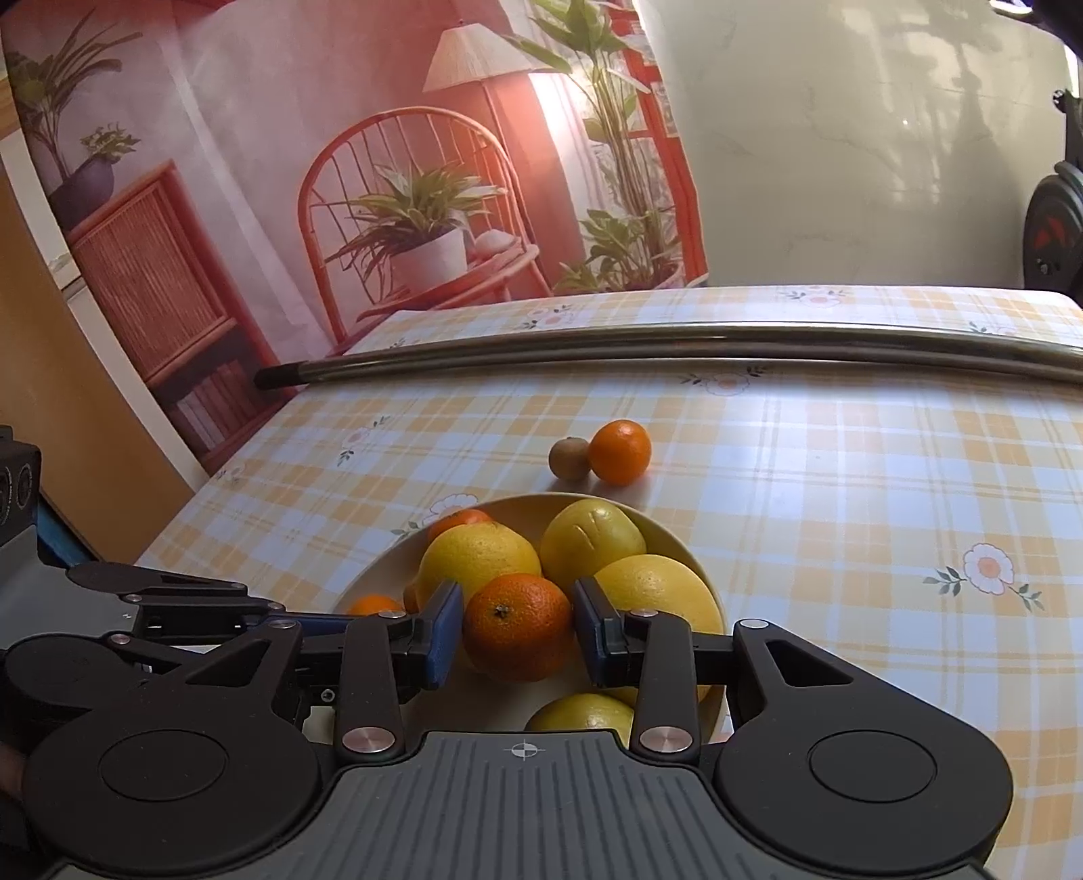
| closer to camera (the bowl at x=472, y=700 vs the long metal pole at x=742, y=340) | the bowl |
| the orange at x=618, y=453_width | 3.5 centimeters |
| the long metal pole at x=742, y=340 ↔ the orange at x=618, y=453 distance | 14.5 centimeters |
